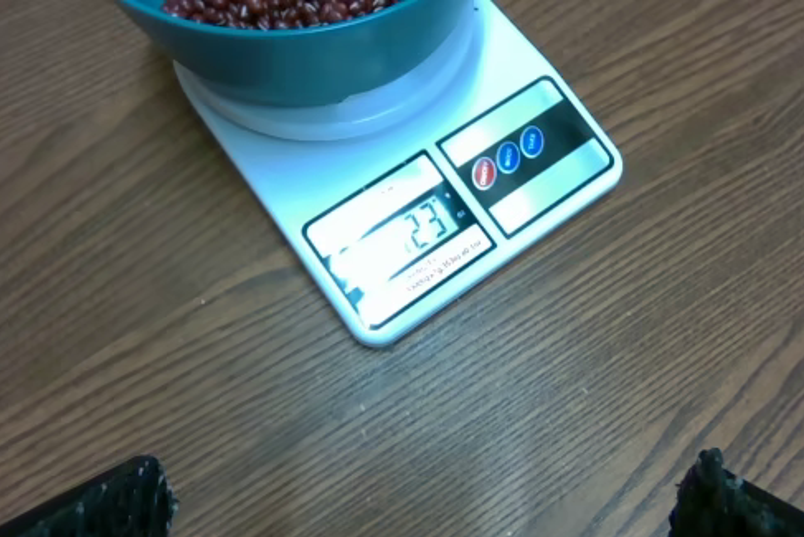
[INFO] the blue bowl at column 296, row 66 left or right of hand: Left
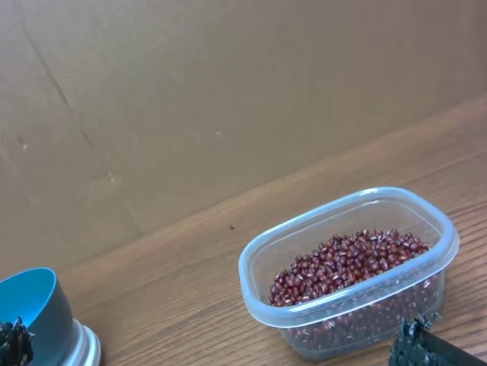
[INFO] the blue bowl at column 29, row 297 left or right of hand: Left
